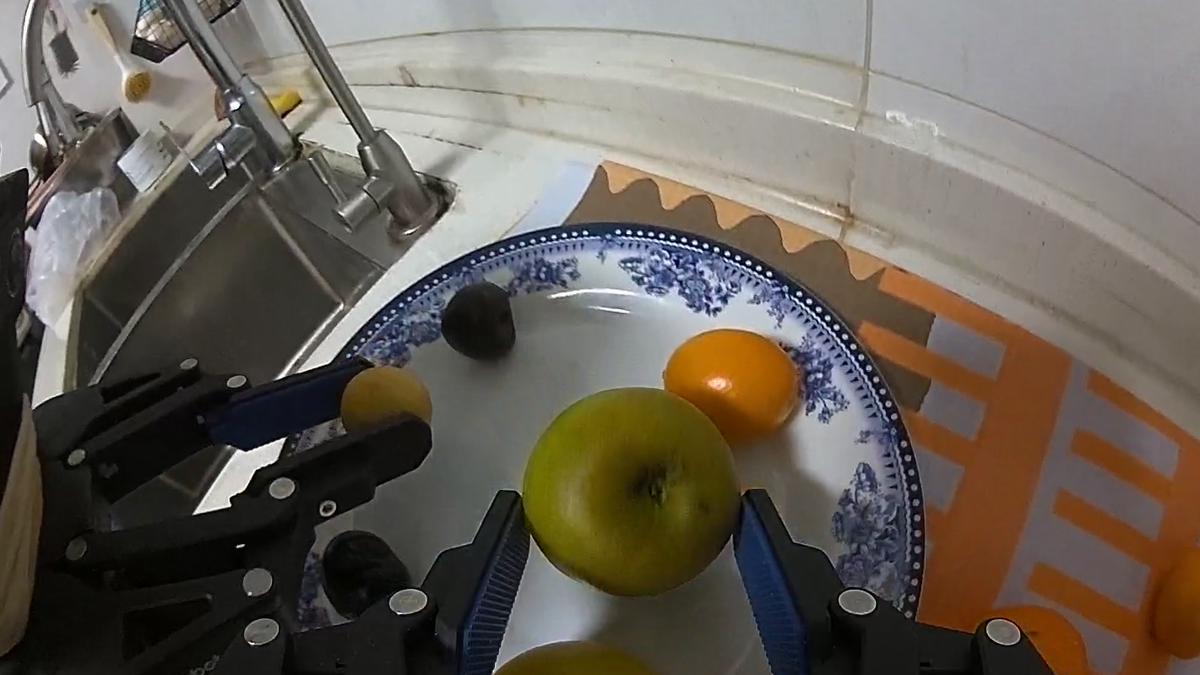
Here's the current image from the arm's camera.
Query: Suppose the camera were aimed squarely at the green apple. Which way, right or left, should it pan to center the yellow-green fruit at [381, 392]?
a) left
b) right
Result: a
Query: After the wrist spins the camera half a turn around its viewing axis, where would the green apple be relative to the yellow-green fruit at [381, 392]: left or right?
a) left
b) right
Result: a
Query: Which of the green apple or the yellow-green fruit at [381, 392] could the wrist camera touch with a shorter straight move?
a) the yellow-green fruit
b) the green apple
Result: b
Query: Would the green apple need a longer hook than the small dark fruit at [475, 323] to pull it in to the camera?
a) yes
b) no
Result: b
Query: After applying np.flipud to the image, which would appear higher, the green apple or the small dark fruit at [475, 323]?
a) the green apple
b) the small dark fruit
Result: a
